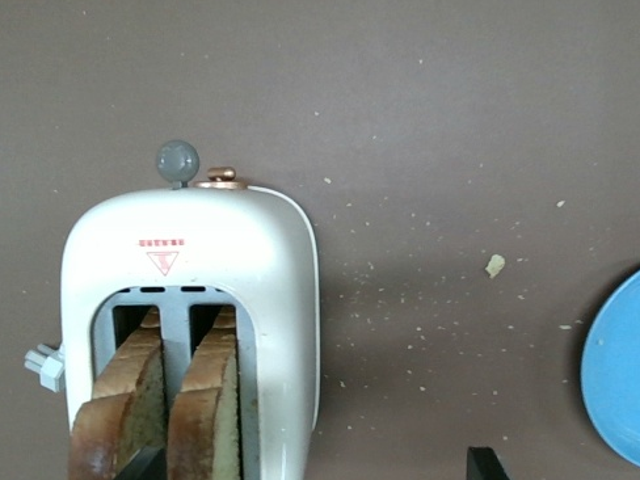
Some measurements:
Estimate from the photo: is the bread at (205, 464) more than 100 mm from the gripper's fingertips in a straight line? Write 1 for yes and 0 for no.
0
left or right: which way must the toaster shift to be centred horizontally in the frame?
Right.
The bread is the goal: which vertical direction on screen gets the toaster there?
Down.
